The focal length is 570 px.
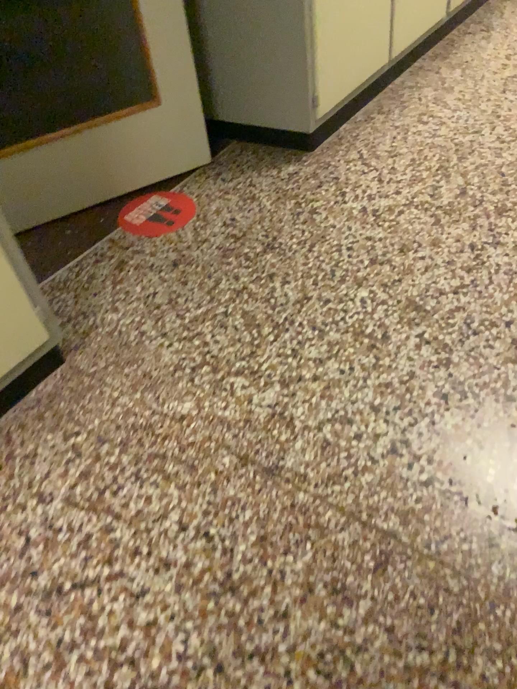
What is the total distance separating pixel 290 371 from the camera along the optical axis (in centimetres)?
154

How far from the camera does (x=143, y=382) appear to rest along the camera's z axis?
1568 millimetres

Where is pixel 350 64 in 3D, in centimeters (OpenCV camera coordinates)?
(38, -110, 231)

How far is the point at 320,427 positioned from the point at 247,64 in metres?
1.50

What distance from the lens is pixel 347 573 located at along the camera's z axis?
1.15 meters

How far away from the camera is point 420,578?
44.3 inches

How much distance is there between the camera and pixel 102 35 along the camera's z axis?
239 cm

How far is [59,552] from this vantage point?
4.09ft

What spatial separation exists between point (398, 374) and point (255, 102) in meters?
1.35

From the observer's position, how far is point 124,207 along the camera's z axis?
7.28ft

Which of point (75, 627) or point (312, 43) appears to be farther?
point (312, 43)

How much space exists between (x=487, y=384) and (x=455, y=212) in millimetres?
774

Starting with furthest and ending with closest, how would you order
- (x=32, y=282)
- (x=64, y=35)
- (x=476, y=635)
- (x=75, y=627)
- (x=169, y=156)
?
(x=64, y=35) → (x=169, y=156) → (x=32, y=282) → (x=75, y=627) → (x=476, y=635)

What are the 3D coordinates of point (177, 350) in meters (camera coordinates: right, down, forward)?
(-0.23, 0.04, 1.65)

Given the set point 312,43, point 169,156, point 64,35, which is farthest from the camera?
point 64,35

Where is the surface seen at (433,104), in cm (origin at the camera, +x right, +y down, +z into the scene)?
(79, -105, 256)

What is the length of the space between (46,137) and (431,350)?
4.94ft

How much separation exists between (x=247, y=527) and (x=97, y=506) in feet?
1.17

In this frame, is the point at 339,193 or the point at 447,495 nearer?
the point at 447,495

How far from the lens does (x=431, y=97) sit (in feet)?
8.61

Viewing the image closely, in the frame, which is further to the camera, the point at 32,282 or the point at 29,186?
the point at 29,186

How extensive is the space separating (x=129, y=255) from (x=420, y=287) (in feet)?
3.24

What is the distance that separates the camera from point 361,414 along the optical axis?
1420mm
